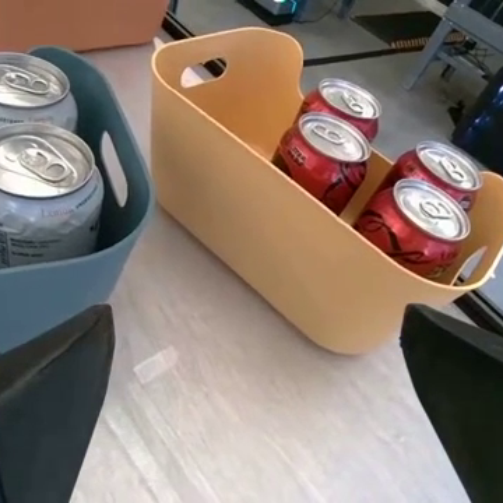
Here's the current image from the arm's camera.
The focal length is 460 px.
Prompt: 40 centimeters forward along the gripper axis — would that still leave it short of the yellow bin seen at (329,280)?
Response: No.

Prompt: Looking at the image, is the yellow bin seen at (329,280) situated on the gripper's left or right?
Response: Right.

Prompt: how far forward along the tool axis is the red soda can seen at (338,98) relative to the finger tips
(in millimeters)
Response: 283 millimeters.

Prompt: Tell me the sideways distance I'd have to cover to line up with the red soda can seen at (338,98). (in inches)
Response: Right: 3.1 inches.

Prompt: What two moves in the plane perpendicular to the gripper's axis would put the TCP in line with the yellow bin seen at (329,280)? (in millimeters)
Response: Right: 58 millimeters, down: 68 millimeters.

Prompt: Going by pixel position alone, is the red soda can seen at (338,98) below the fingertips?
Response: No.

